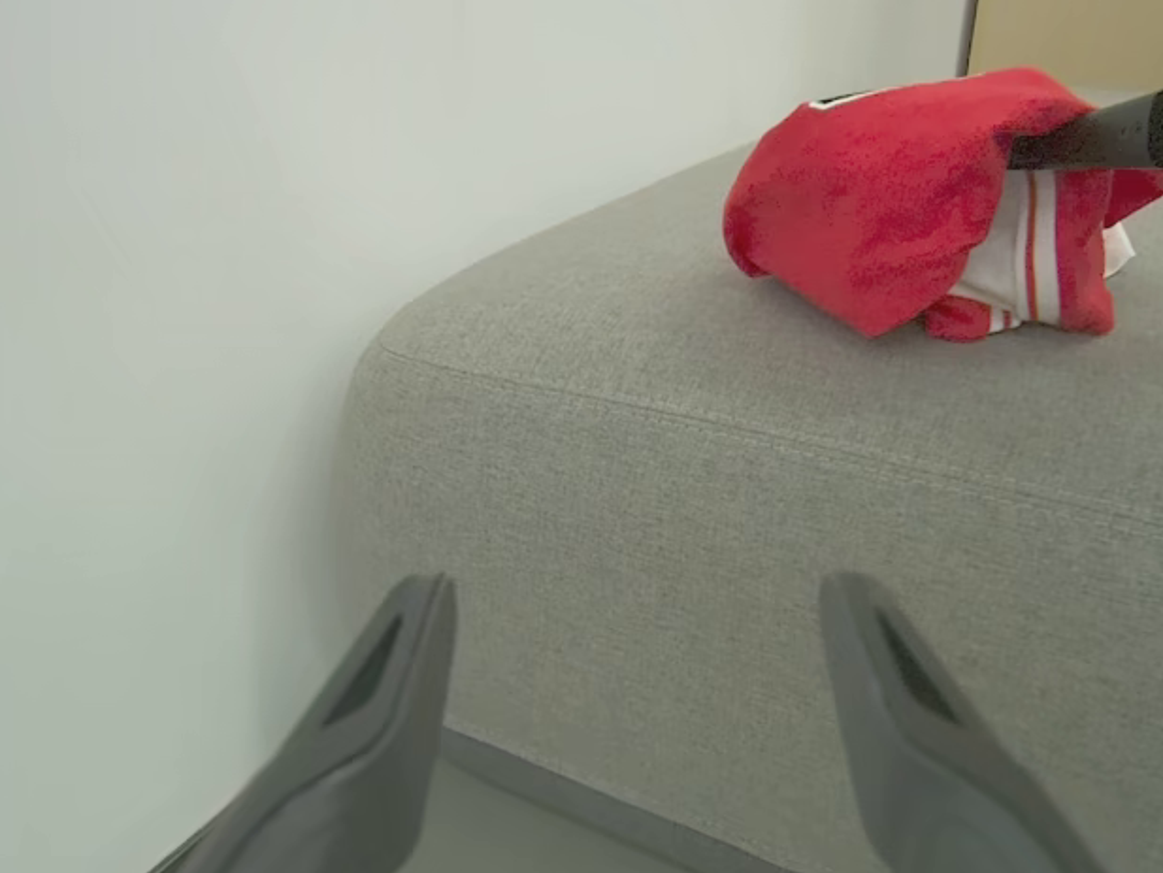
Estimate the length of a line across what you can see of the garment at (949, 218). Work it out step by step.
Physical span ≈ 10.8 cm
Edge pixels: (941, 81), (956, 337)
Span in pixels = sqrt((956 - 941)^2 + (337 - 81)^2) = 256 px
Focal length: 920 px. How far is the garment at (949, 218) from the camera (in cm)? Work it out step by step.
Distance from the camera = focal length * physical span / span in pixels = 920 * 10.8 / 256 = 38.8 cm
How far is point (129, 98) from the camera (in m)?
0.398
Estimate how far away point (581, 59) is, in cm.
67.4
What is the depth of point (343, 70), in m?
0.496
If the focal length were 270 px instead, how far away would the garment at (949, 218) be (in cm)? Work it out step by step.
Distance from the camera = focal length * physical span / span in pixels = 270 * 10.8 / 256 = 11.4 cm
